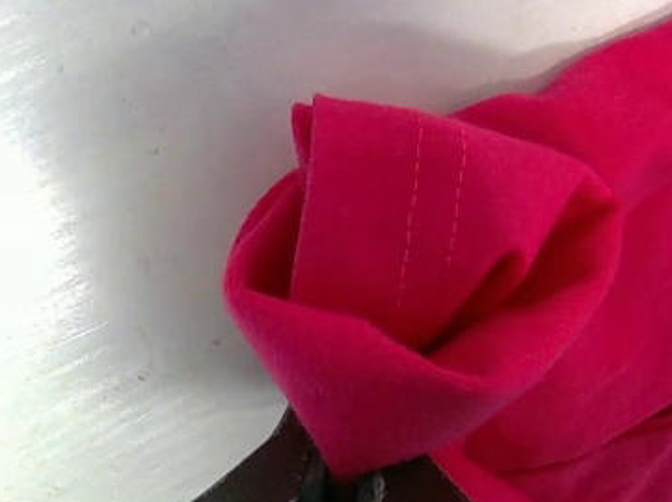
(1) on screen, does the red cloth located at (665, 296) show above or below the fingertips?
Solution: above
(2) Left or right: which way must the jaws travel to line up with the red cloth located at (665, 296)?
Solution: right
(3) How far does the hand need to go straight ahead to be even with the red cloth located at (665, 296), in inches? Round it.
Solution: 1 inch
